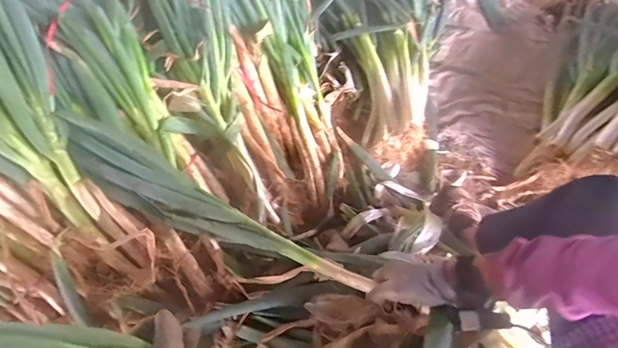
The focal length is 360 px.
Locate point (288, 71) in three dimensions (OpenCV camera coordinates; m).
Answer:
(-0.055, -0.277, 0.970)

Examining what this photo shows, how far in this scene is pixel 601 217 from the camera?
1.727 feet

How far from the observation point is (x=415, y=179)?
0.98 m

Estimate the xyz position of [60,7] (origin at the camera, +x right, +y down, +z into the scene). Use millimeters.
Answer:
(-481, -322, 693)

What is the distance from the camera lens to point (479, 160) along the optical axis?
3.358ft

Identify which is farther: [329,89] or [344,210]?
[329,89]

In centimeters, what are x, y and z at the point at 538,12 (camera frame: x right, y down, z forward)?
(91.2, -64.3, 142.6)

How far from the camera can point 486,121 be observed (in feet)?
3.63

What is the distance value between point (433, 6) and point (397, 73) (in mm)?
453

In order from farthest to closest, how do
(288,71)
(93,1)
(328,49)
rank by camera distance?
1. (328,49)
2. (288,71)
3. (93,1)

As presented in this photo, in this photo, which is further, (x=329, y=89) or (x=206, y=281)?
(x=329, y=89)

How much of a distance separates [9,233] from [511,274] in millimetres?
834

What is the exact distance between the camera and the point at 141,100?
750 millimetres

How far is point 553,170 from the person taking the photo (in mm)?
893

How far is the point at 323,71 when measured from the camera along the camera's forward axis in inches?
45.74

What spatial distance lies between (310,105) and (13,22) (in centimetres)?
66.9

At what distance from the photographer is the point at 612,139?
3.413ft

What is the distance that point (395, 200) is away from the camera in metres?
0.93

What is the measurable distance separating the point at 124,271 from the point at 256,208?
0.31 m

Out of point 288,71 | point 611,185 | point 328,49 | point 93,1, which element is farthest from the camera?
point 328,49

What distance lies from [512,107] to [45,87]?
1.23m

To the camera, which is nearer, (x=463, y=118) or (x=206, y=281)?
(x=206, y=281)

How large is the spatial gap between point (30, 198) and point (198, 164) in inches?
12.45
